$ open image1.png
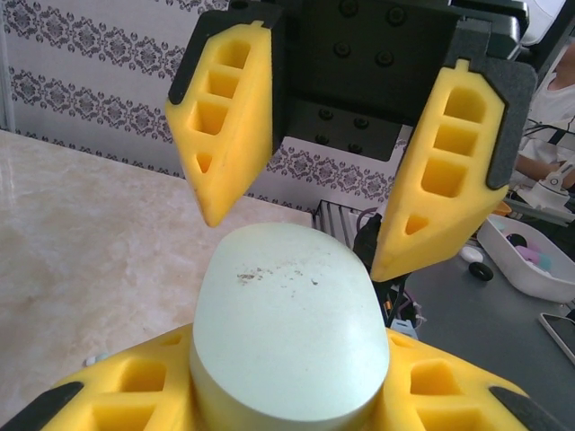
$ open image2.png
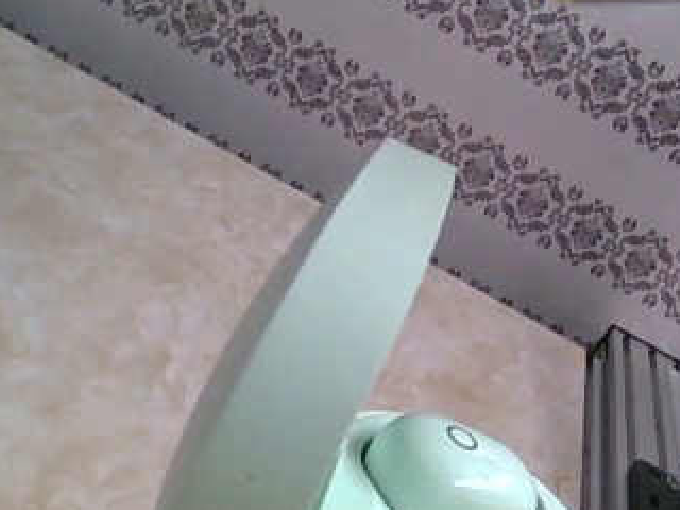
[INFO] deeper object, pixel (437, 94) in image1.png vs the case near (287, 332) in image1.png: Pixel (437, 94) in image1.png
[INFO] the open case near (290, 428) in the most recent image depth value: 0.063 m
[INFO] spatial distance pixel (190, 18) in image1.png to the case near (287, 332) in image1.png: 0.729 m
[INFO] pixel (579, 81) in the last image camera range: 0.729 m
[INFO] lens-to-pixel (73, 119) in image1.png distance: 0.760 m
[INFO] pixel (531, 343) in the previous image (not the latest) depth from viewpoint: 0.608 m
